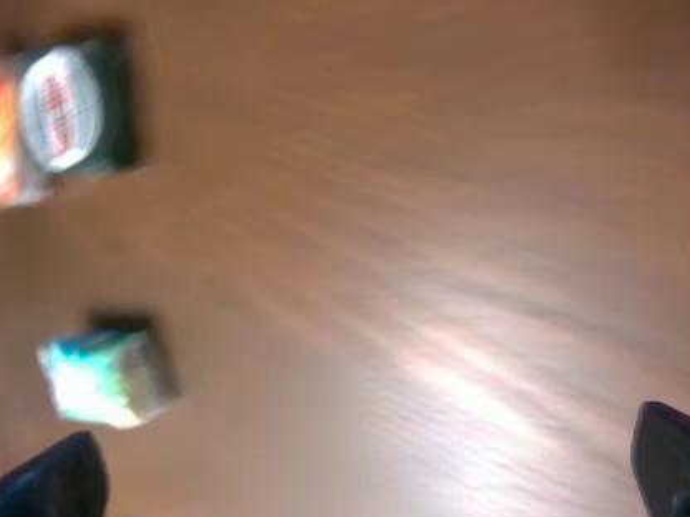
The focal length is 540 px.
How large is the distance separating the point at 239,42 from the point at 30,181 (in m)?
0.168

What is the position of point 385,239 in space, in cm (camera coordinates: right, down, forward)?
(1.7, -0.8, 22.6)

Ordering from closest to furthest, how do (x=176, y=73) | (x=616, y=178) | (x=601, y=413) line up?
(x=616, y=178) → (x=601, y=413) → (x=176, y=73)

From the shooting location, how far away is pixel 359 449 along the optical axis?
0.261 metres

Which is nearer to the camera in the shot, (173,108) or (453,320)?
(453,320)

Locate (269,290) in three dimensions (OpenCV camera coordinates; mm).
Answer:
(-37, 16, 266)

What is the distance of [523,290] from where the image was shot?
0.200 m

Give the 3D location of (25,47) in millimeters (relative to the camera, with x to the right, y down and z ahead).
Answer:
(-190, -126, 323)

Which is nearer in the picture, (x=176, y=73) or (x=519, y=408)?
(x=519, y=408)

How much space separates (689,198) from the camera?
165 mm

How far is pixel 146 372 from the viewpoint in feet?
1.024

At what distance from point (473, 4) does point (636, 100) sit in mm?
63

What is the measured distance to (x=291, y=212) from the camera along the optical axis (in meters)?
0.248

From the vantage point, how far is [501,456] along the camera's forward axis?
221 mm

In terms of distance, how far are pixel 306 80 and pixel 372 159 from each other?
0.148 feet

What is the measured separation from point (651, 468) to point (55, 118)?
0.985 feet

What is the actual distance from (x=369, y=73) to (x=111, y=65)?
0.444ft

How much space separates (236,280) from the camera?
276mm

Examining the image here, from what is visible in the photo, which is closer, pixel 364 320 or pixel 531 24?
pixel 531 24

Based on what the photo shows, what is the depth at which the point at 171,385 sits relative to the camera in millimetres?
327

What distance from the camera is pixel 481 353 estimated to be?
0.215 m

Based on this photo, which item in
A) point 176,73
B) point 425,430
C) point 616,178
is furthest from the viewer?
point 176,73

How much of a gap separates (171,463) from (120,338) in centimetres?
9.5
